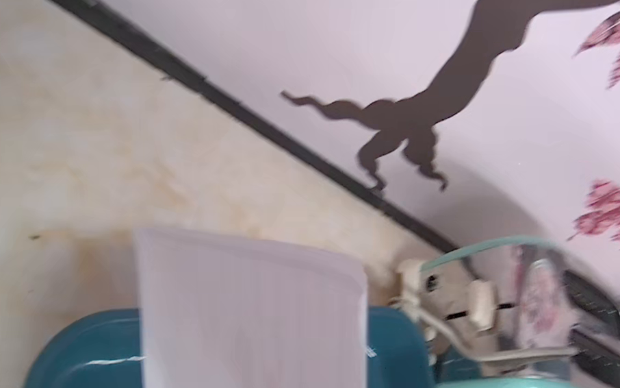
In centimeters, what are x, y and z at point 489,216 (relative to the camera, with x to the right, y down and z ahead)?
(27.0, 3.2, 66.2)

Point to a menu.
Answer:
(255, 369)

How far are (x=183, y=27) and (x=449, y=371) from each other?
421 millimetres

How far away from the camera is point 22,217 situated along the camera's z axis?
0.36m

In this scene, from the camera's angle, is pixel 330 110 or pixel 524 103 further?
pixel 330 110

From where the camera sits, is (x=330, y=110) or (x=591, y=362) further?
(x=330, y=110)

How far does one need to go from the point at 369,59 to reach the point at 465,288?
0.803 feet

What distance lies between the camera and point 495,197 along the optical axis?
62.6 centimetres

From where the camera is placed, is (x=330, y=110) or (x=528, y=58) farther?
(x=330, y=110)

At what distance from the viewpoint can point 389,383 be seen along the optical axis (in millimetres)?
483

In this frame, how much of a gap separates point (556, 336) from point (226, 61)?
1.385 feet

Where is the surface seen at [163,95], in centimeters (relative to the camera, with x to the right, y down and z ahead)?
(-13.9, -8.6, 47.9)

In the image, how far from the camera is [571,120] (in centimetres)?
49.8

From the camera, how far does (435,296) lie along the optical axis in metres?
0.50

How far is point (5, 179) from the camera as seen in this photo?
37.0cm

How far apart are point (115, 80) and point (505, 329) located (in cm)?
42.4

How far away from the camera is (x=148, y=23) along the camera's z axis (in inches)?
19.54

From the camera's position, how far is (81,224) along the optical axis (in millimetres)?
388
